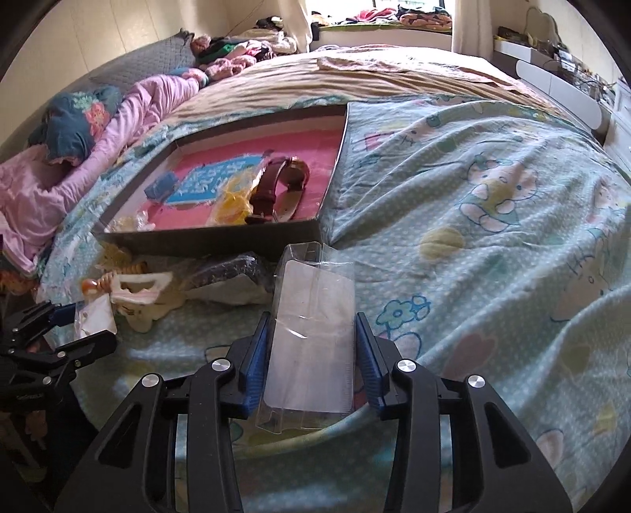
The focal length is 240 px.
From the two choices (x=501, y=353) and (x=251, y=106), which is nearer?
(x=501, y=353)

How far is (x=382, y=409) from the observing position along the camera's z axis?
6.2 cm

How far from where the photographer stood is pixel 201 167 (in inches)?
11.82

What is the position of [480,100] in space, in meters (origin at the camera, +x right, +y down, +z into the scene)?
(0.326, -0.311, 0.307)

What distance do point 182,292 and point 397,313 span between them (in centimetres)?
14.2

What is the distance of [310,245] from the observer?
13.8 cm

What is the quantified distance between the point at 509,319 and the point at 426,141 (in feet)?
0.68

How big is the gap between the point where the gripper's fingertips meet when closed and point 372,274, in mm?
50

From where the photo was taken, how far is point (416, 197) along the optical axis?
18.1 cm

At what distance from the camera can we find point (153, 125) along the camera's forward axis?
739 millimetres

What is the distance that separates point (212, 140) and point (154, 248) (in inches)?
9.08

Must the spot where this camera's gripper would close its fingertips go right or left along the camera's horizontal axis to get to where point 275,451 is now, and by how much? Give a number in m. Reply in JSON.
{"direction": "left", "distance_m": 0.019}

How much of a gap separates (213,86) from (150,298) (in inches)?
55.07

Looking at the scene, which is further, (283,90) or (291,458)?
(283,90)

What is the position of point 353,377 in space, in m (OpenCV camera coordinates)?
(0.019, 0.055, 0.103)

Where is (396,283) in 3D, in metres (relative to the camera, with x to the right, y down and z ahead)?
(0.051, 0.014, 0.141)

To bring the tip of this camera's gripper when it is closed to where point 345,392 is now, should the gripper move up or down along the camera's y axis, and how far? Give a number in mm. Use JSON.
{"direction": "down", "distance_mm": 23}

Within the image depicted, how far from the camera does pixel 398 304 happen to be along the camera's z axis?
0.13 meters

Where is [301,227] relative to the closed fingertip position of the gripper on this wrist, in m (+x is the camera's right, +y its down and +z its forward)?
(-0.008, -0.055, 0.009)

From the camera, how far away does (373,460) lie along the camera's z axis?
8.1cm

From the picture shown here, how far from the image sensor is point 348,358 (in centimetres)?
10.6

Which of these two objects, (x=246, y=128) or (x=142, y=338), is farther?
(x=246, y=128)

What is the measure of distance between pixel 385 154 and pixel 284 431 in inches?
9.62

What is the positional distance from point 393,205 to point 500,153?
169mm

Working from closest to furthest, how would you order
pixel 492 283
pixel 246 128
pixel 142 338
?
pixel 492 283 < pixel 142 338 < pixel 246 128

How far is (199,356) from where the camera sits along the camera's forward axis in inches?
5.19

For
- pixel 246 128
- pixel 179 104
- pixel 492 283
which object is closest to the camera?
pixel 492 283
